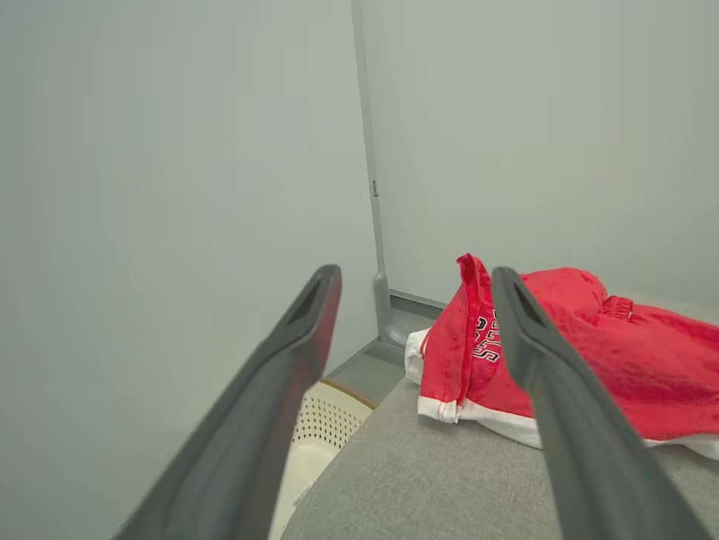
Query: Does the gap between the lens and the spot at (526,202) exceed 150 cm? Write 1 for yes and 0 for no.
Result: 0
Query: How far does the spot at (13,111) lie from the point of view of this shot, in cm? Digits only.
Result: 36.6
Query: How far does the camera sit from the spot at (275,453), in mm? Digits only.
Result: 70
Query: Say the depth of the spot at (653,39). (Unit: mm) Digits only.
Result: 537
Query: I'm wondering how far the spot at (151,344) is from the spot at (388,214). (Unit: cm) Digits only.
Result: 68.0
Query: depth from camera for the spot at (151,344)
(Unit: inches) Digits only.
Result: 20.3
